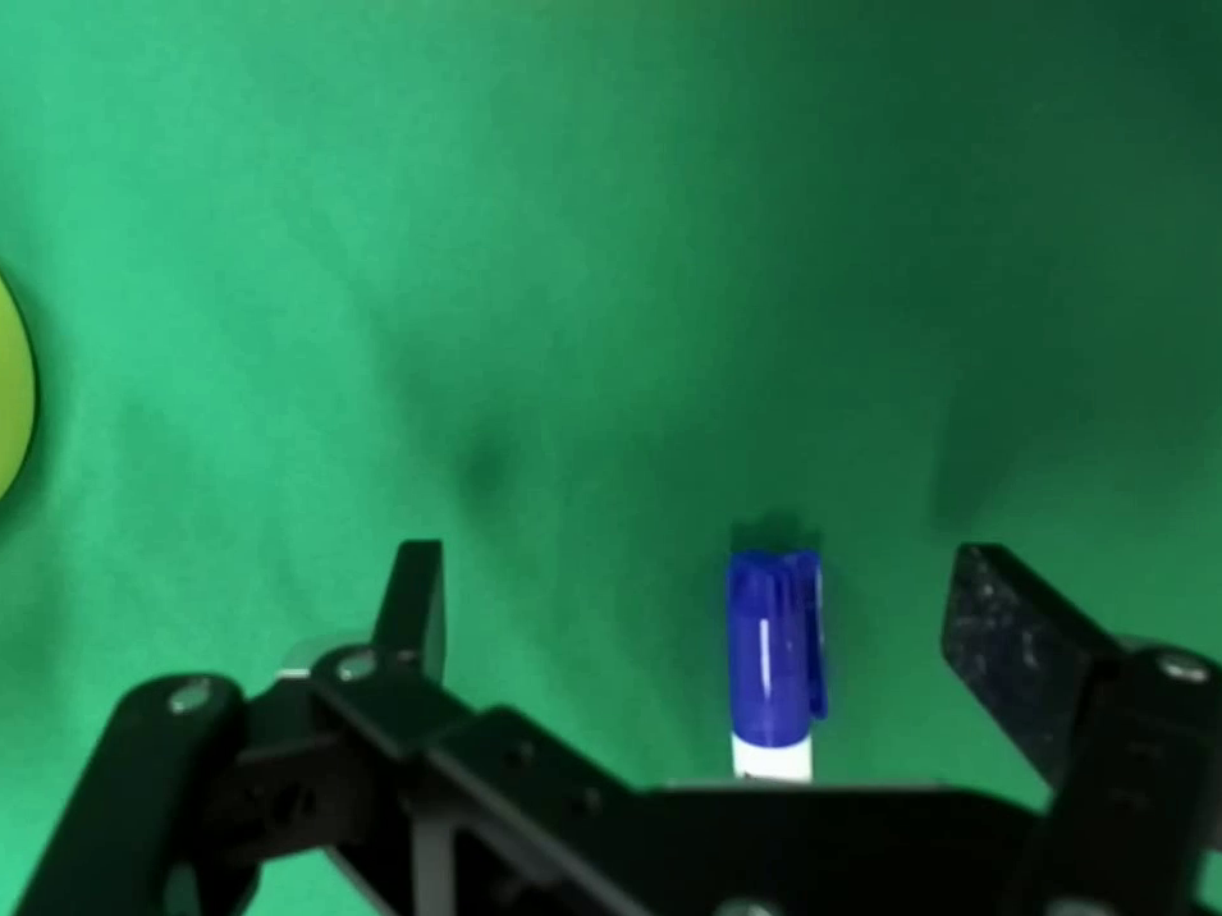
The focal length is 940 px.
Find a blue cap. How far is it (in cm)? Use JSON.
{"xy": [773, 584], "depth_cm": 17.9}
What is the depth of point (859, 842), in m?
0.088
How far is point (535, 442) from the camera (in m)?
0.189
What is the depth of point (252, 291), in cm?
18.4
